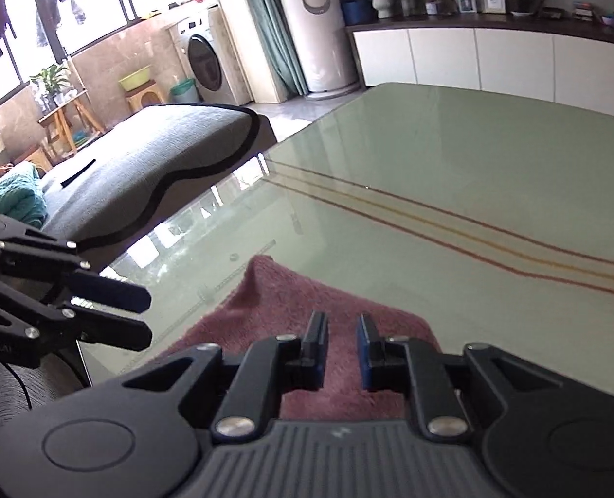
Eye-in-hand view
Between point (443, 113) and point (584, 206), the nearer to the camera turns out to be point (584, 206).
Between point (92, 72) and point (164, 80), the nearer to the camera turns out to be point (92, 72).
Between point (389, 46) and point (71, 104), the nearer to the camera turns out to be point (389, 46).
Seen from the camera, point (497, 84) lies at a depth of 133 cm.
The direct distance between point (71, 104) and point (92, 72) works out to 41 cm.
